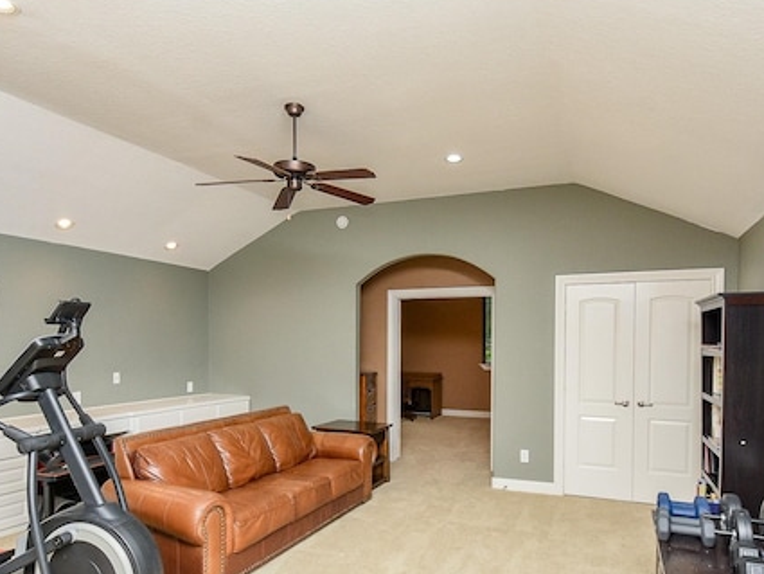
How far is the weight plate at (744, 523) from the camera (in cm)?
235.6
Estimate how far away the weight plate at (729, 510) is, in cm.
273.1
